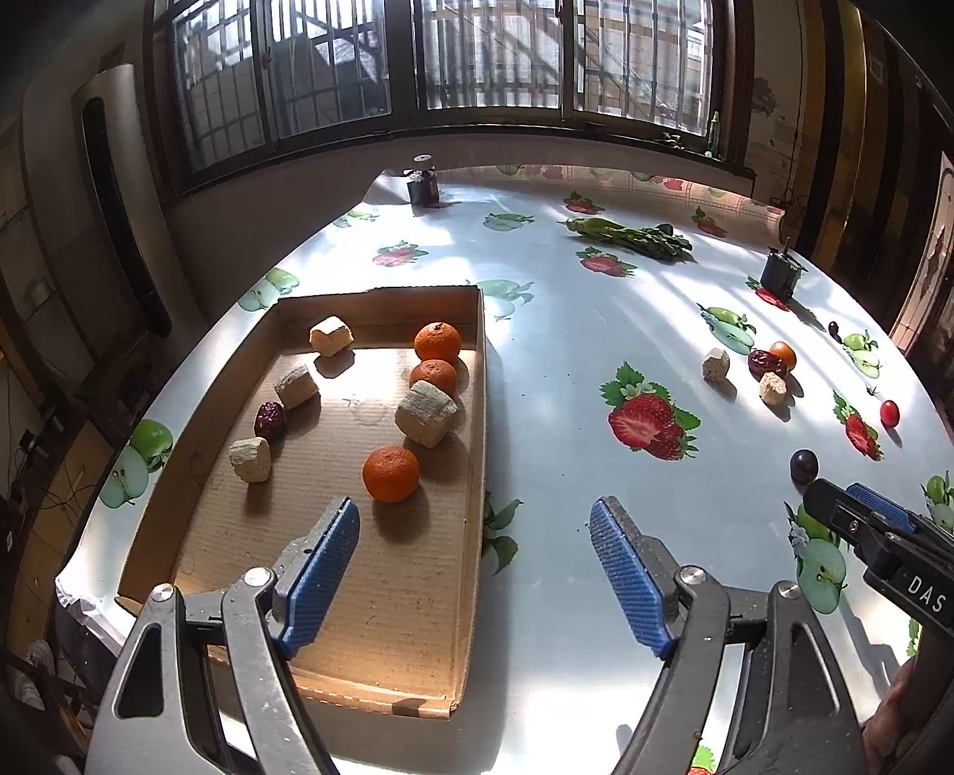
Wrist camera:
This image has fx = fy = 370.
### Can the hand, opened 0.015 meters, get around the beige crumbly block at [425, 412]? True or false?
false

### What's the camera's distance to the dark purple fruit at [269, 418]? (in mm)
about 226 millimeters

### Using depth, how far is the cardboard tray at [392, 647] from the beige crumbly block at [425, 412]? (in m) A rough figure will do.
about 0.13 meters

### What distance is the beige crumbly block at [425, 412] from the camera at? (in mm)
about 211 millimeters

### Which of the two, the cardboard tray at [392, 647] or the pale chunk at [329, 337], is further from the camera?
the pale chunk

